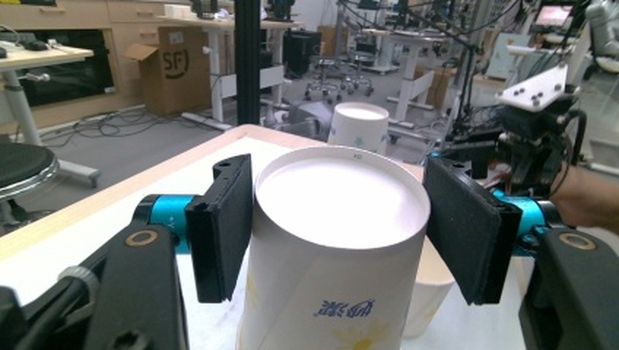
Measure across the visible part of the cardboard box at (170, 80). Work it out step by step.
True span ≈ 61.4 cm
Opposite edges: (161, 26), (176, 113)
Span in the image = sqrt((176 - 161)^2 + (113 - 26)^2) = 88 px
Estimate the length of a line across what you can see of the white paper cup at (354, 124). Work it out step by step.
True span ≈ 5.3 cm
Opposite edges: (331, 120), (386, 131)
Span in the image = sqrt((386 - 331)^2 + (131 - 120)^2) = 56 px
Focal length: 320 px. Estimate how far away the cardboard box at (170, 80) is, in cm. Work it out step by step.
Depth = focal length * true span / span in the image = 320 * 61.4 / 88 = 223.3 cm
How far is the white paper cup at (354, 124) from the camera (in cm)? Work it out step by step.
Depth = focal length * true span / span in the image = 320 * 5.3 / 56 = 30.3 cm
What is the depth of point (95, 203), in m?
0.429
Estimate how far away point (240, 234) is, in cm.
8.2
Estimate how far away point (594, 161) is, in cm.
231.7
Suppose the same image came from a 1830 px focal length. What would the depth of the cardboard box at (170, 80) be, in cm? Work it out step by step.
Depth = focal length * true span / span in the image = 1830 * 61.4 / 88 = 1276.8 cm
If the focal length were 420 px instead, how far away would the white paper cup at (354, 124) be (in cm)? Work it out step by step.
Depth = focal length * true span / span in the image = 420 * 5.3 / 56 = 39.8 cm
